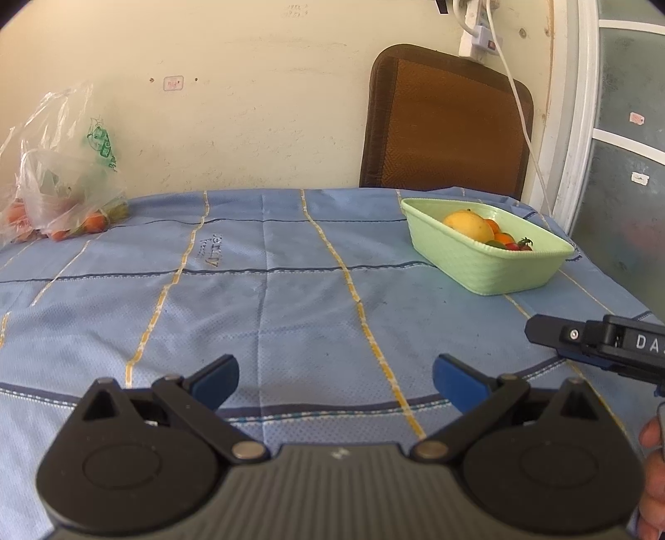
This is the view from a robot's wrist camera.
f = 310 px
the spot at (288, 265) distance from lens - 30 centimetres
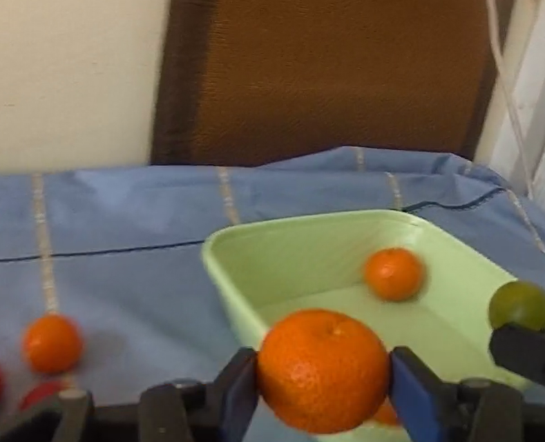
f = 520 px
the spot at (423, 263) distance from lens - 36 centimetres
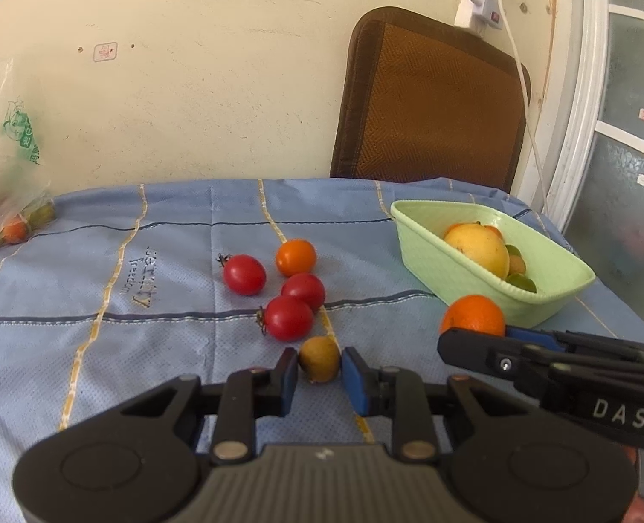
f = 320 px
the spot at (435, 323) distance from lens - 22 centimetres
